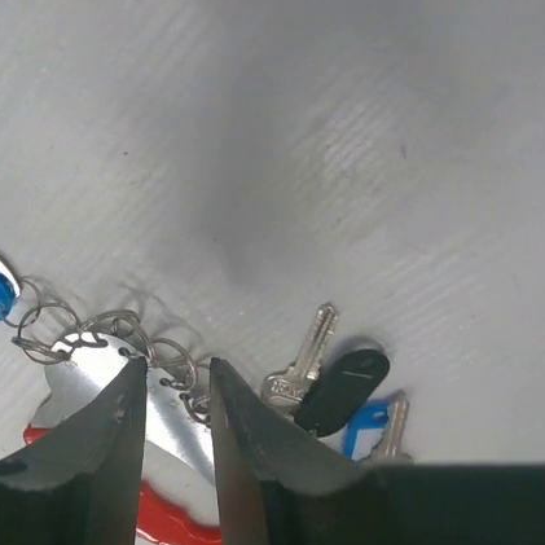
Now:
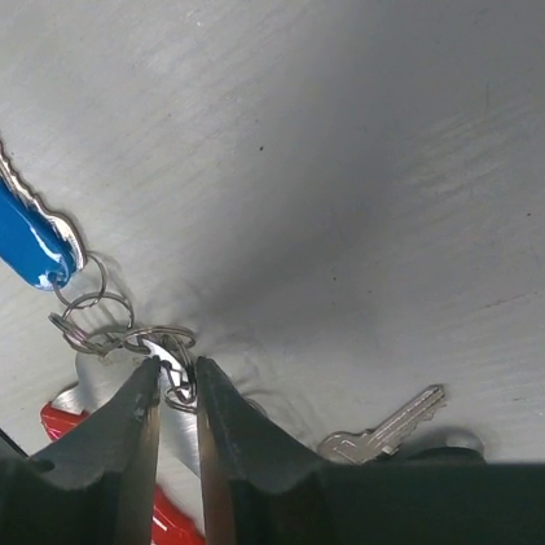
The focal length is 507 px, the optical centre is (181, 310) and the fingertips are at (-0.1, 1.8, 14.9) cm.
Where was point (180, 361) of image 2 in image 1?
[135, 346]
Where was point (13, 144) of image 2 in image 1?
out of view
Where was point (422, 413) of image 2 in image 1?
[325, 333]
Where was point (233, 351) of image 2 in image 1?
[177, 323]
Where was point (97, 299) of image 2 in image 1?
[37, 312]
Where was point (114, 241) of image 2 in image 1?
[39, 262]
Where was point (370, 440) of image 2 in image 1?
[296, 373]
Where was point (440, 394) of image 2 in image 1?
[332, 312]
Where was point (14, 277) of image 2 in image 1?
out of view
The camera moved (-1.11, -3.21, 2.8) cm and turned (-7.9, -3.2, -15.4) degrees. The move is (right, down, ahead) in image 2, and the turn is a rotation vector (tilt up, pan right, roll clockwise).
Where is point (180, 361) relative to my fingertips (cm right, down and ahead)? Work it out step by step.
Same point in image 1: (135, 346)
Lens distortion: small
Without the rotation = (135, 346) rotated by (7.9, 3.2, 15.4) degrees = (165, 267)
Parallax in y = 267 - 361 = -94 px
Pixels from centre = 267 - 310 = -43 px
Depth = (focal length * move down - pixels from centre * move ahead) / parallax = (507 * (-3.21) - (-43) * 2.8) / (-94) = (-1627.47 - (-120.4)) / (-94) = -1507.07 / (-94) = 16.0 cm
Right of the camera = (x - centre x) * depth / focal length = (180 - 181) * 16.0 / 507 = 0.0 cm
Down from the camera = (y - centre y) * depth / focal length = (361 - 310) * 16.0 / 507 = 1.6 cm
Offset = (right, down, depth) - fingertips = (0.0, 1.6, 16.0) - (-0.1, 1.8, 14.9) = (0.1, -0.2, 1.1) cm
Is that point where the fingertips would close? maybe
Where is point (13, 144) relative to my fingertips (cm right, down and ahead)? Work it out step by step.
Same point in image 1: out of view, so can't triangulate
Depth by eye ~ 13.7 cm
Right of the camera = (x - centre x) * depth / focal length = (13 - 181) * 13.7 / 507 = -4.5 cm
Down from the camera = (y - centre y) * depth / focal length = (144 - 310) * 13.7 / 507 = -4.5 cm
Offset = (right, down, depth) - fingertips = (-4.5, -4.5, 13.7) - (-0.1, 1.8, 14.9) = (-4.4, -6.3, -1.2) cm
Is that point where the fingertips would close? no
